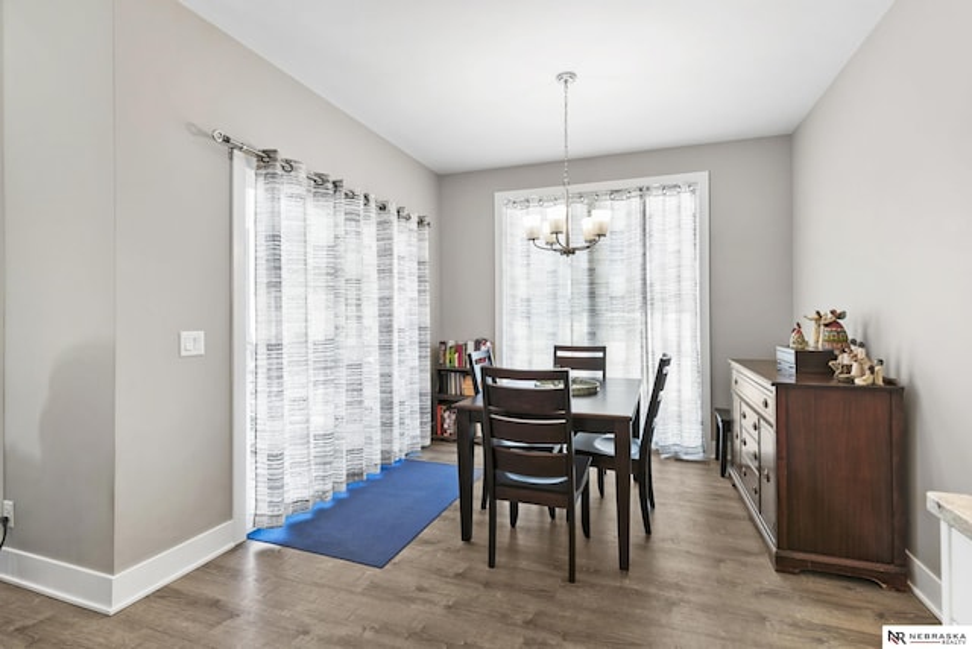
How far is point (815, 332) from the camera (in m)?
2.777
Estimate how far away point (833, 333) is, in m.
2.639
